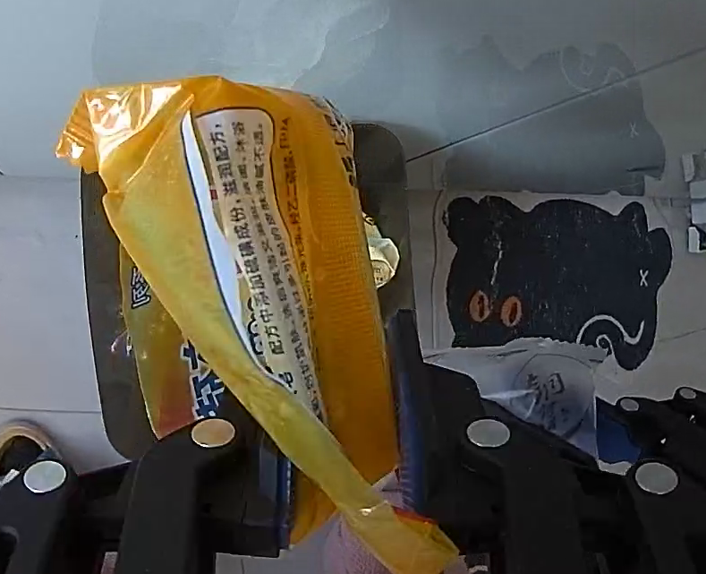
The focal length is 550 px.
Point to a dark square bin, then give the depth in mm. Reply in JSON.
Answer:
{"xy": [101, 304], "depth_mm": 290}

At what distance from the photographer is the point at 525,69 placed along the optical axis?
9.16 inches

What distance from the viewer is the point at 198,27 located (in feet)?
0.598

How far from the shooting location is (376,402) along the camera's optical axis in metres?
0.111

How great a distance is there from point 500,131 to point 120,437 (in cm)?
31.7

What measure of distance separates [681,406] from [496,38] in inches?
6.17

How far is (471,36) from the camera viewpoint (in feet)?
0.645

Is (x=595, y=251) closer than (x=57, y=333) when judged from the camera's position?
No

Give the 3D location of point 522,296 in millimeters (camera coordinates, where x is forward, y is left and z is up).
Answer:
(833, -262, -20)

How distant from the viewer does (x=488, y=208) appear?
31.71 inches

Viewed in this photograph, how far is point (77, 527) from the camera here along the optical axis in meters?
0.068

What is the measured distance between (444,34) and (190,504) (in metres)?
0.189

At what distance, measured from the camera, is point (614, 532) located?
70 mm

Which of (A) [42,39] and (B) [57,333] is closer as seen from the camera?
(A) [42,39]

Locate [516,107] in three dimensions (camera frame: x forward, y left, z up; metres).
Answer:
(0.298, -0.096, 0.102)

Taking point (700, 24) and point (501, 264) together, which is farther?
point (501, 264)

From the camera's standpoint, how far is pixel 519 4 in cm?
16.6

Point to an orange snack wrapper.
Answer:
(251, 275)

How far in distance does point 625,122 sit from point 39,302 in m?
0.631
